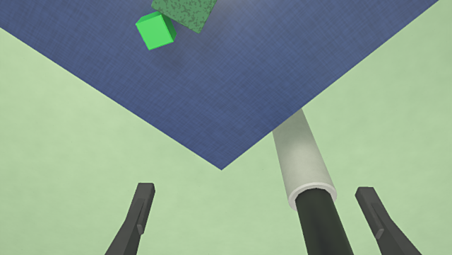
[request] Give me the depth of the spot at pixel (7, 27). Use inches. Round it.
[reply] approximately 14 in
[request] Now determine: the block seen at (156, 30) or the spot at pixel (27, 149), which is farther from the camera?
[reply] the spot at pixel (27, 149)
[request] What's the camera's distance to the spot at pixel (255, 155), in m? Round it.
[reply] approximately 1.60 m
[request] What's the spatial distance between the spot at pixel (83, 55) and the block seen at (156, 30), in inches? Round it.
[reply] approximately 5 in
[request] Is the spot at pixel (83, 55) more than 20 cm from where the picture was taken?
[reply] yes
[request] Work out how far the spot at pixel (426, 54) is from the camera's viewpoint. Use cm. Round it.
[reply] approximately 124 cm
